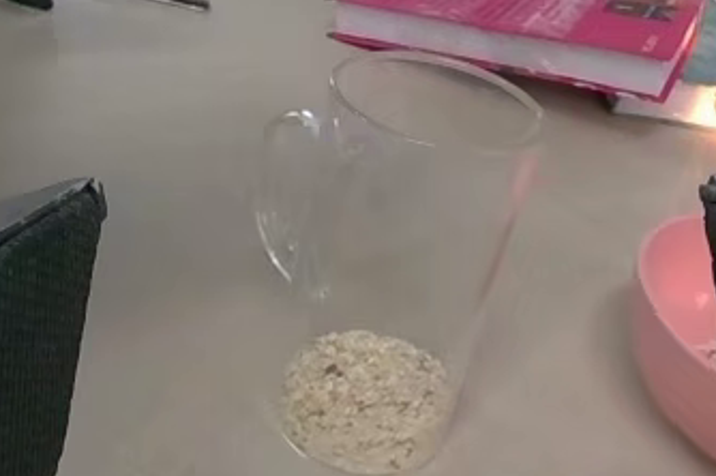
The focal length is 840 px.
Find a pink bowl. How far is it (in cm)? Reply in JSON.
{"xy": [682, 387], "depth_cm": 28.7}
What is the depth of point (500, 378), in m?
0.316
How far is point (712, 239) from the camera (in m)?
0.096
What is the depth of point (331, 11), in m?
0.648
